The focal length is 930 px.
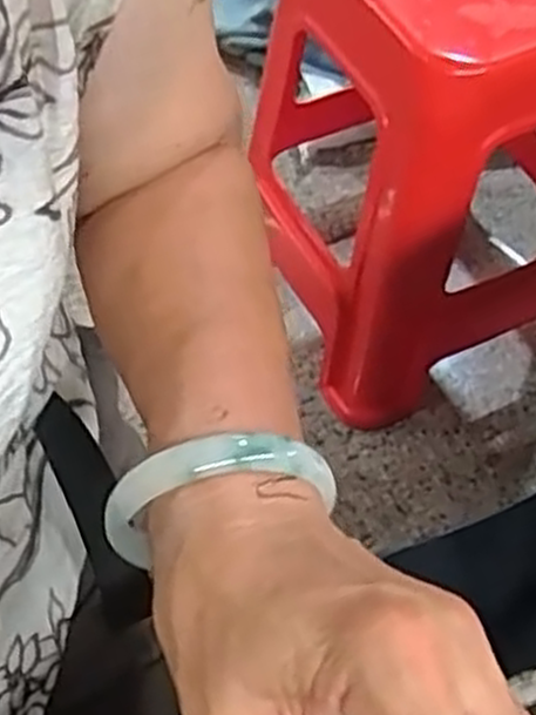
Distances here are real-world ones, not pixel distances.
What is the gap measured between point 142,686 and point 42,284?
0.770 ft

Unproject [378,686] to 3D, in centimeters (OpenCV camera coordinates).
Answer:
(2.4, 7.1, 19.6)

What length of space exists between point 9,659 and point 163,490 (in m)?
0.18

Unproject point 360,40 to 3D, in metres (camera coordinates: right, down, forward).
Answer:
(0.093, -0.317, 0.952)

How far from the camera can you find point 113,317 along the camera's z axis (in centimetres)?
33.2

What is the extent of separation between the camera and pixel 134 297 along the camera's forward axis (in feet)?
1.07

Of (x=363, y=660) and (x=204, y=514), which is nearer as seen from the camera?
(x=363, y=660)

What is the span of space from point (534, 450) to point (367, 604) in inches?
41.68

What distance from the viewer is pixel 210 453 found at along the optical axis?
260 millimetres

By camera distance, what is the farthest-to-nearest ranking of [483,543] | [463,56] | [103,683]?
[463,56] → [103,683] → [483,543]

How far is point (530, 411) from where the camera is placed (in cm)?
124.8

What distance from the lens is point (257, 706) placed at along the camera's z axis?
0.21m

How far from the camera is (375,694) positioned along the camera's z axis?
0.20 m

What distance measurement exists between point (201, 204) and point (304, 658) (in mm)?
193

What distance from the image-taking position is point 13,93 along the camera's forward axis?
24.4 cm

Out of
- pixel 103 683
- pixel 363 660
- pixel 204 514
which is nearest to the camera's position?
pixel 363 660

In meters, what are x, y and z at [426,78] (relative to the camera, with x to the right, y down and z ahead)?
(0.151, -0.264, 0.899)

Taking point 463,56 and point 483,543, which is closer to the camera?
point 483,543

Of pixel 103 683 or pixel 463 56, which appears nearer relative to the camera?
pixel 103 683

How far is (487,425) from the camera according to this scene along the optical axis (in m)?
1.24

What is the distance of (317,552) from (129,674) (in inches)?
9.56

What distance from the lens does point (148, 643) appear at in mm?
450
